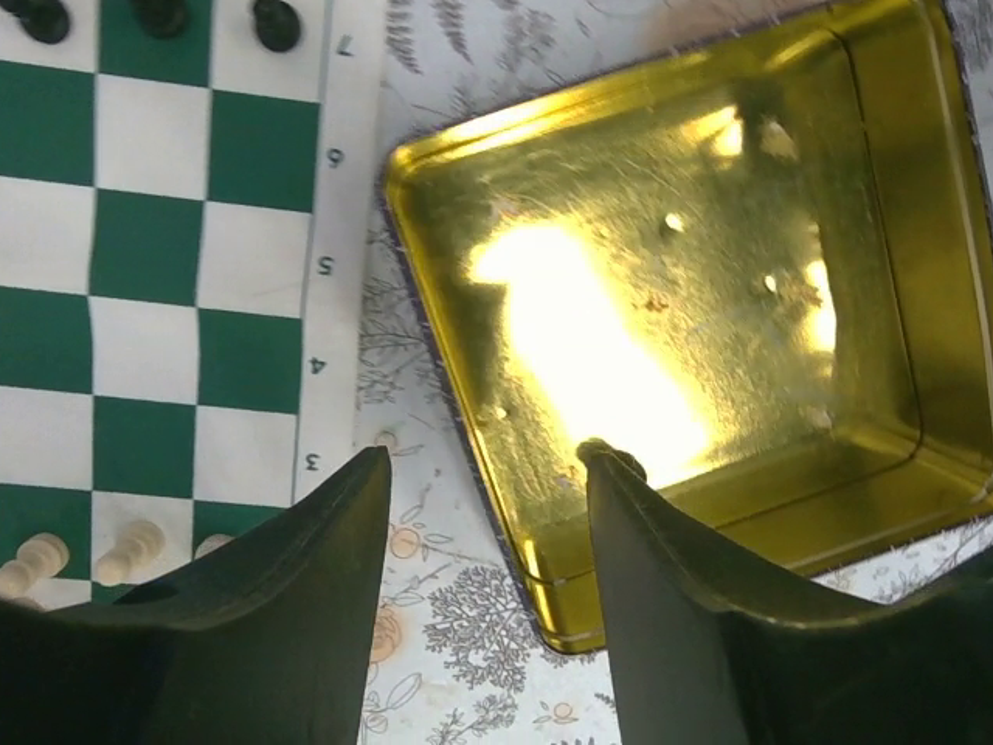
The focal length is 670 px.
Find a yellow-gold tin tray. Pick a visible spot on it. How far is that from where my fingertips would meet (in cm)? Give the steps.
Where the fingertips would meet: pixel (491, 463), depth ≈ 14.9 cm
Yellow-gold tin tray: pixel (697, 236), depth ≈ 24.4 cm
Forward = object depth − fingertip depth = 24.4 − 14.9 = 9.5 cm
Right of the fingertips ≈ 7.4 cm
Down from the fingertips ≈ -7.1 cm
Distance = √(forward² + right² + down²) = √(9.5² + 7.4² + (-7.1)²) = 14.0 cm
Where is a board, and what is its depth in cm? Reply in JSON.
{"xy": [107, 182], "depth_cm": 22.6}
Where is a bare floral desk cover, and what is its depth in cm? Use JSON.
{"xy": [472, 683], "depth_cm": 27.7}
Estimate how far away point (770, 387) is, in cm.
25.7
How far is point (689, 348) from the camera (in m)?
0.252
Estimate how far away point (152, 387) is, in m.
0.241
